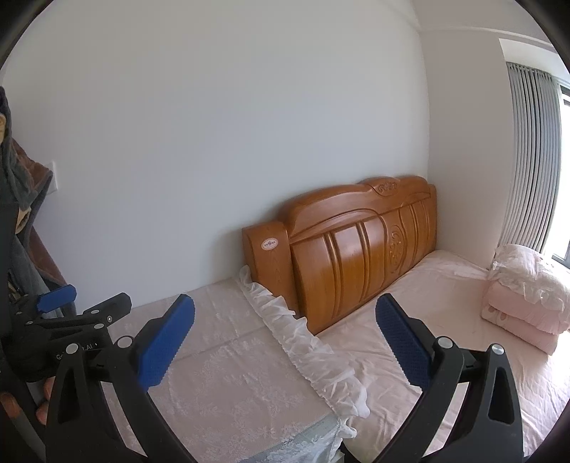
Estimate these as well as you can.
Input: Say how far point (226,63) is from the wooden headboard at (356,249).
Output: 0.870 m.
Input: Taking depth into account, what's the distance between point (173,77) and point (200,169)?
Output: 0.319 m.
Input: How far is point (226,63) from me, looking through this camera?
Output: 0.531 m.
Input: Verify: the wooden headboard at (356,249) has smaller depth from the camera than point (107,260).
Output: No.
